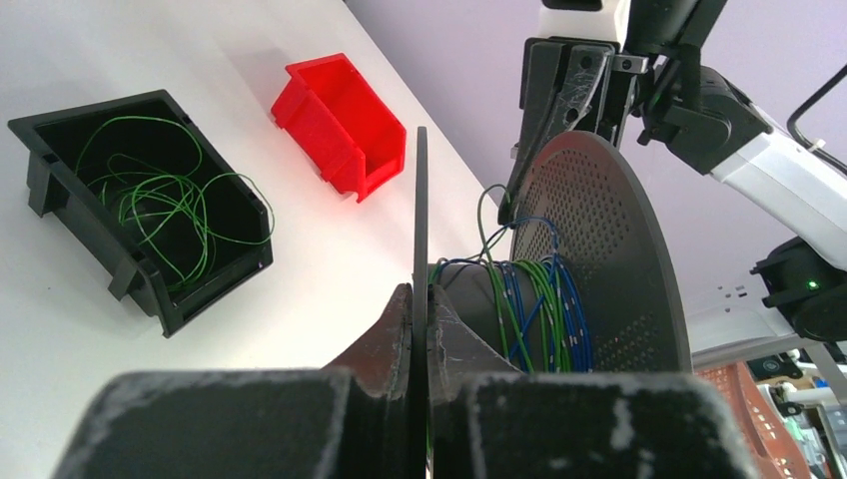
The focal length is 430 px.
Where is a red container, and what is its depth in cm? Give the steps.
Pixel: (331, 127)
Edge pixels: (290, 64), (386, 181)
Size in pixels = √((386 − 290)² + (181 − 64)²) = 151 px
Actual size ≈ 19.2 cm
Distance = focal length × actual size ÷ size in pixels = 430 × 19.2 ÷ 151 = 54.7 cm
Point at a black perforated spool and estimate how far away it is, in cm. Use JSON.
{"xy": [580, 189], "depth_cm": 16.9}
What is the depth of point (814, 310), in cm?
41.1
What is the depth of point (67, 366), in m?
0.317
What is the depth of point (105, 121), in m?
0.345
